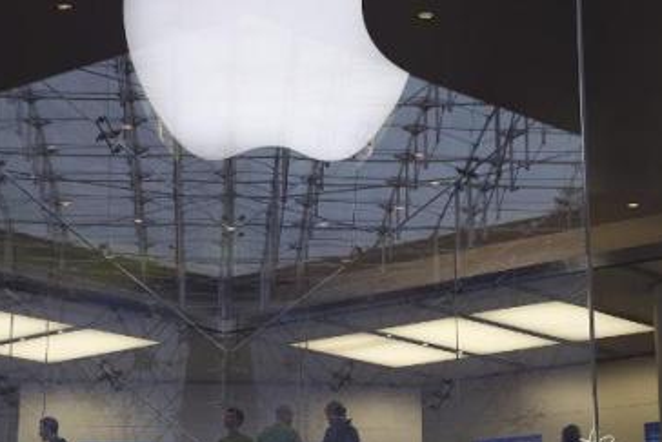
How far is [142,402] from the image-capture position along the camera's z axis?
867 centimetres

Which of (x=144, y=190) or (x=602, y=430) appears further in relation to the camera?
(x=602, y=430)

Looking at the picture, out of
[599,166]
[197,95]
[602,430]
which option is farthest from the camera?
[602,430]

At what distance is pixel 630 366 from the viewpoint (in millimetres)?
26236

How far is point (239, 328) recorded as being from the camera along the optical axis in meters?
8.81

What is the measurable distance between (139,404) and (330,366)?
1.11 m

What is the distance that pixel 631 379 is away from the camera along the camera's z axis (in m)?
26.1

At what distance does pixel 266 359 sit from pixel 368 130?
1415 mm

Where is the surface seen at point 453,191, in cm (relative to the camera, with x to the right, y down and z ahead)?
(72, -17, 931)

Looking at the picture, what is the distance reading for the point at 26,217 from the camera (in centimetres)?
899

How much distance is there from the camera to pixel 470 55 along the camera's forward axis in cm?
1104

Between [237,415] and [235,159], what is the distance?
1418mm

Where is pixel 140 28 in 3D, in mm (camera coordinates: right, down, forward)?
(-1114, -1131, 9216)

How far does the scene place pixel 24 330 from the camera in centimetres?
889

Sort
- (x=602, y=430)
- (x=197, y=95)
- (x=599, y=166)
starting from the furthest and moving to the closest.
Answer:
1. (x=602, y=430)
2. (x=599, y=166)
3. (x=197, y=95)

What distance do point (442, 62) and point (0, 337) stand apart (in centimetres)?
328

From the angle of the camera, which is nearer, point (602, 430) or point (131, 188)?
point (131, 188)

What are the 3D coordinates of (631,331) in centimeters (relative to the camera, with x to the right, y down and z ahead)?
(464, 171, 2468)

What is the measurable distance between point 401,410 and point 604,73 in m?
6.41

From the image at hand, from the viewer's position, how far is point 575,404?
9.60 meters

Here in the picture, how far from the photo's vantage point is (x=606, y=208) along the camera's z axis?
19.7 metres

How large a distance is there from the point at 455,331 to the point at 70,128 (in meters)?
2.57

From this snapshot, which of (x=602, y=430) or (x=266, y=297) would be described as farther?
(x=602, y=430)
